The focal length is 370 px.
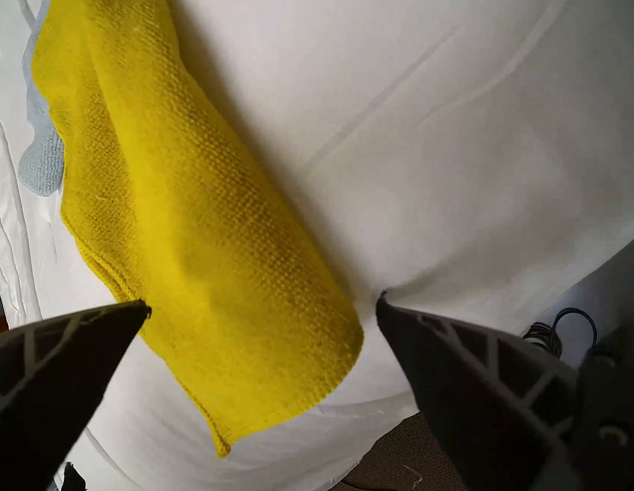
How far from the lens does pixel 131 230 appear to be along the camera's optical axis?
150mm

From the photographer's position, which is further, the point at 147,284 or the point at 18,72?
the point at 18,72

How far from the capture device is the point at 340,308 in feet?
0.37

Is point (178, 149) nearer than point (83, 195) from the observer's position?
Yes

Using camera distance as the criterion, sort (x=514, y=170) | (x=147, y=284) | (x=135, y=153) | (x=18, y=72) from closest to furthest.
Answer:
(x=514, y=170) < (x=135, y=153) < (x=147, y=284) < (x=18, y=72)

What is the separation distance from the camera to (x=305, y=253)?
0.11 meters

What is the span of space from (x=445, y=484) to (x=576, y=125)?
1328 mm

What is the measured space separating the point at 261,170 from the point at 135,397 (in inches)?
7.32

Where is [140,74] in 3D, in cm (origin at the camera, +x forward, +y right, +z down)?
(11.2, -6.0, -5.9)

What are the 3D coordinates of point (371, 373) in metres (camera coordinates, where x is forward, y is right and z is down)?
(0.152, 0.023, 0.051)

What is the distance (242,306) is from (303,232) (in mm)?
30

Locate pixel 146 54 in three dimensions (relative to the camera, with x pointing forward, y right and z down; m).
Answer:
(0.111, -0.057, -0.066)

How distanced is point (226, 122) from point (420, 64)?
63 mm

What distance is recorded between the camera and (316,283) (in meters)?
0.11

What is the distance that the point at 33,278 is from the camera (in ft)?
1.16

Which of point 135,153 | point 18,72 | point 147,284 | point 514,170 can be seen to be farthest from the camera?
point 18,72

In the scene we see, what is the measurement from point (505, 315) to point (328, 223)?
0.205 feet

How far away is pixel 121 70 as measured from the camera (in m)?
0.11

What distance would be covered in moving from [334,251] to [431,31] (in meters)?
0.07

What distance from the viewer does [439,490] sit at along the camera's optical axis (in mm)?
1132

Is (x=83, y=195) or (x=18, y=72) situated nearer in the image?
(x=83, y=195)

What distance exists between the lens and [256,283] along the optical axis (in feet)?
0.35

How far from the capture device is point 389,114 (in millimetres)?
95
